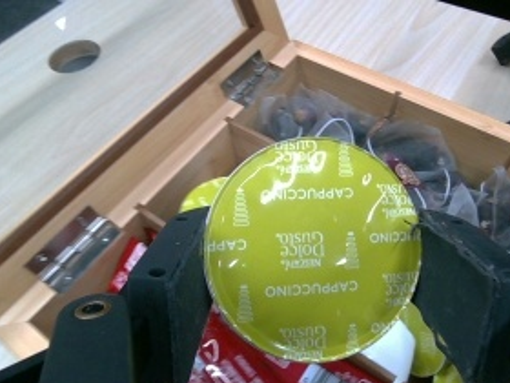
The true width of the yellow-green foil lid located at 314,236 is 4.7 centimetres.
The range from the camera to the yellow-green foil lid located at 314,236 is 8.2 centimetres.
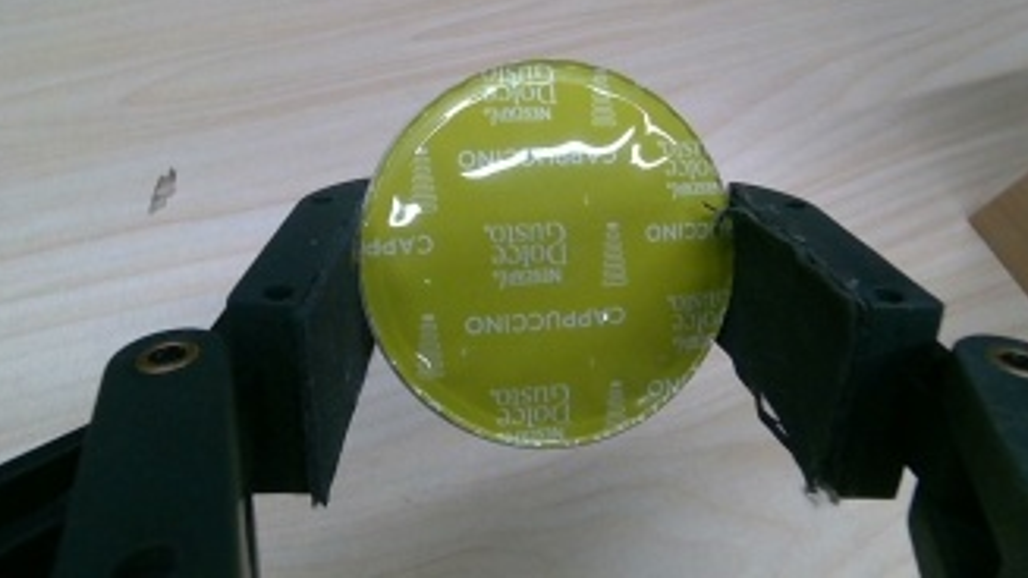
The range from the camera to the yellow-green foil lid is 8.2 centimetres.
